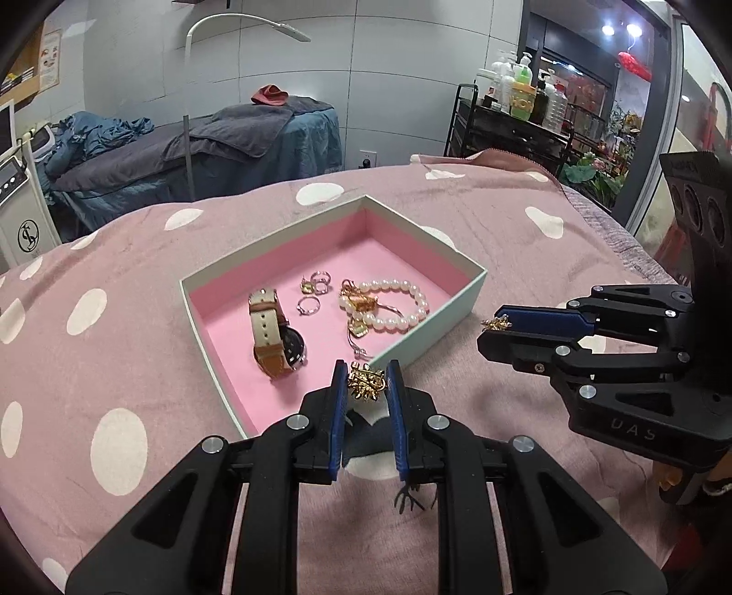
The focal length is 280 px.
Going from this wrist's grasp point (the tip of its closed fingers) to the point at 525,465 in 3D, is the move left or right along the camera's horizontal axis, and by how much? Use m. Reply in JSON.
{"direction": "right", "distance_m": 0.044}

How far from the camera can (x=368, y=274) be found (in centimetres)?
26.7

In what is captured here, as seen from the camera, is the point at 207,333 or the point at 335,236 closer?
the point at 207,333

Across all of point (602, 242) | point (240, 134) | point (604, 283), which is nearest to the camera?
point (604, 283)

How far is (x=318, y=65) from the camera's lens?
979mm

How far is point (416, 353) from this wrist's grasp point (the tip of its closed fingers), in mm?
74

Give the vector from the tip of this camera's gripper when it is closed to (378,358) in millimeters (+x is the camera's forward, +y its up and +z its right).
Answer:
(21, 1, 7)

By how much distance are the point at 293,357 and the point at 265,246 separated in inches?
4.02

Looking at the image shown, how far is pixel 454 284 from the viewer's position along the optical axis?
236mm

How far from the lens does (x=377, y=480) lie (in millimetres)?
144

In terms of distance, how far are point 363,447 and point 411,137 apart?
1348 millimetres

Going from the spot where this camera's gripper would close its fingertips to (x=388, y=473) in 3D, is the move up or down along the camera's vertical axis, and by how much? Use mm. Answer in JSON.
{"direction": "down", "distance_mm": 74}

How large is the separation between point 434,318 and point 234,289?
0.572ft

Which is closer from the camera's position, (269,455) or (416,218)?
(269,455)

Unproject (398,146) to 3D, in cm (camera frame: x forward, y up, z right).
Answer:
(122.3, 72.4, 16.0)

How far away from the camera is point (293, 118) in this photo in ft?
2.308

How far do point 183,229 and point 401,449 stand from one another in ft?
1.225

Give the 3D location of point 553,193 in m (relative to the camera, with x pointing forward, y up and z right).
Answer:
(0.402, 0.184, 0.341)

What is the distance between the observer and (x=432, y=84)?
0.975 m

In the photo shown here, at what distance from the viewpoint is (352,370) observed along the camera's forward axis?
0.128m

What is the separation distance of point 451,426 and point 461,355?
0.138 metres

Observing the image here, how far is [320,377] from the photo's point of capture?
0.642 feet

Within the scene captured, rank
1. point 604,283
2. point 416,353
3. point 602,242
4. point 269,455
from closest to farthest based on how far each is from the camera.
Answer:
1. point 269,455
2. point 416,353
3. point 604,283
4. point 602,242

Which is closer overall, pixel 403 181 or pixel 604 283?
pixel 604 283

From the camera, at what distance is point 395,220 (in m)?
0.256

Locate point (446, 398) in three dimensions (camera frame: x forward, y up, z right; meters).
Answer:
(0.182, -0.072, 0.057)

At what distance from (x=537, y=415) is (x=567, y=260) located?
21.3 centimetres
